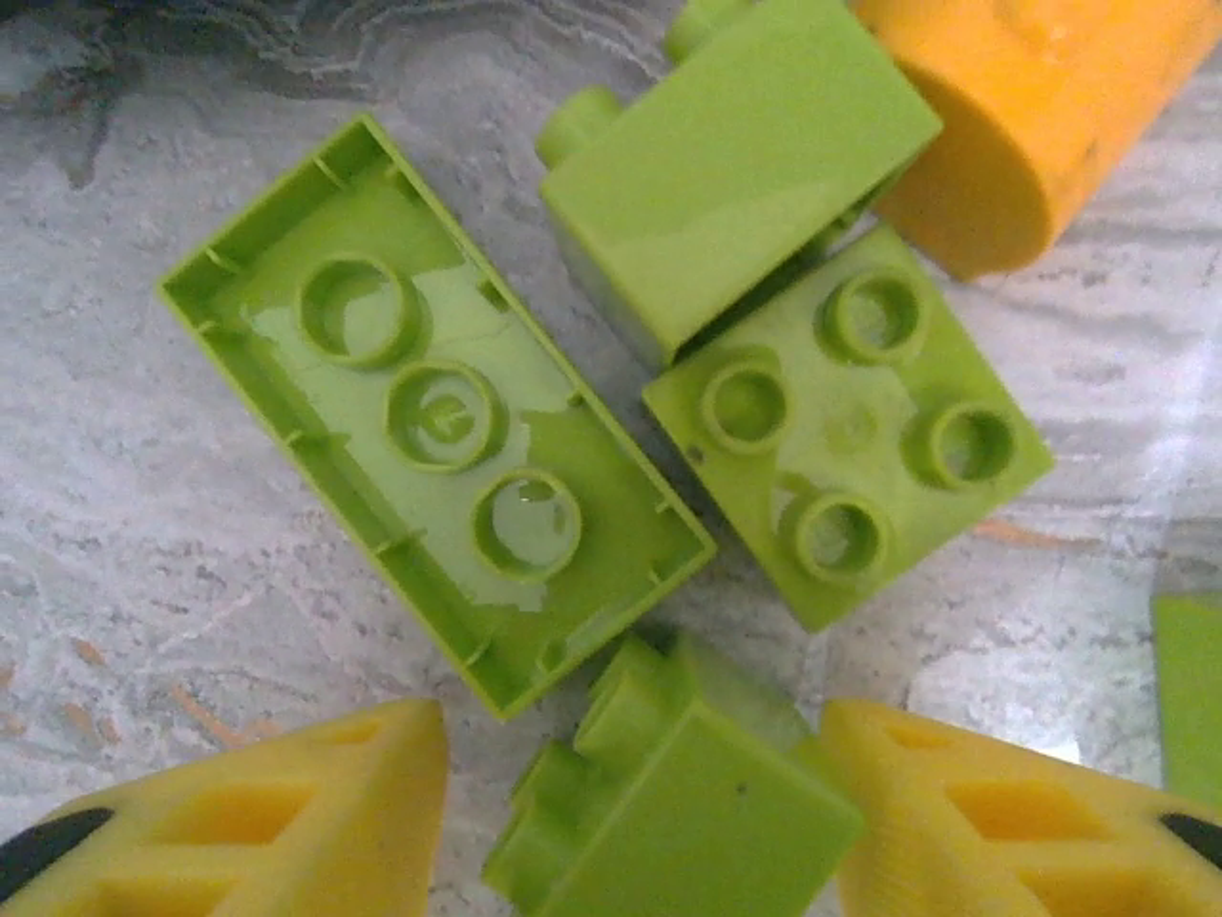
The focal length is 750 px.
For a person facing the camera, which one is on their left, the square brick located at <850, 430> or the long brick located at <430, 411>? The square brick.
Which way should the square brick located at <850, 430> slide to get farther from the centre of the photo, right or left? Right.
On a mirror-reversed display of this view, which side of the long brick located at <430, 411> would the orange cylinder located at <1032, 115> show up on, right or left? Left.
